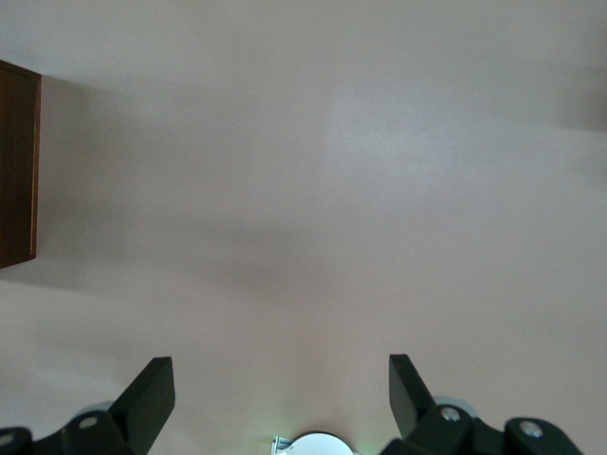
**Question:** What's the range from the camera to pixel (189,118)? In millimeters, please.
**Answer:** 659

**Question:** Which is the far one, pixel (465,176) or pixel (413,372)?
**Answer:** pixel (465,176)

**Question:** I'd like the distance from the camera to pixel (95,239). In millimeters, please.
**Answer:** 704

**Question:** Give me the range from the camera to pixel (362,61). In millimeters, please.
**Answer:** 629

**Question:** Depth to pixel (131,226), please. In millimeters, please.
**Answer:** 696

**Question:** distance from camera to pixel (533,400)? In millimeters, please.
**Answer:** 704

